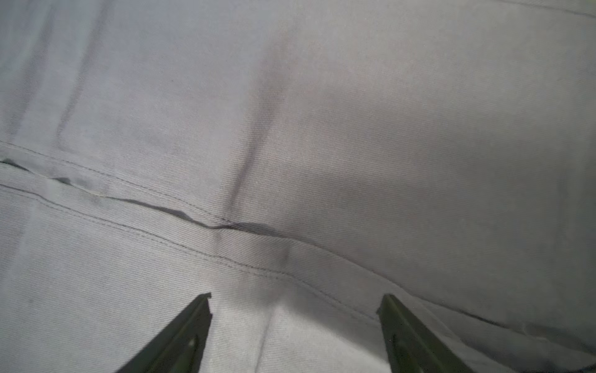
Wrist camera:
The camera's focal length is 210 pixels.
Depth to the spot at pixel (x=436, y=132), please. The spot at pixel (x=436, y=132) sits about 14.7 cm away.
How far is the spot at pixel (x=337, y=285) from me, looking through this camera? 14.2 cm or so.
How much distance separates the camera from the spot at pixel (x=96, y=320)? 15.7 cm from the camera.
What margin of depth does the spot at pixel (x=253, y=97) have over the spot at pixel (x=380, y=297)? Something like 2.4 cm.
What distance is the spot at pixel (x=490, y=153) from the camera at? Somewhere near 14.2 cm.
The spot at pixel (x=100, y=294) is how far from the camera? About 15.9 cm from the camera.
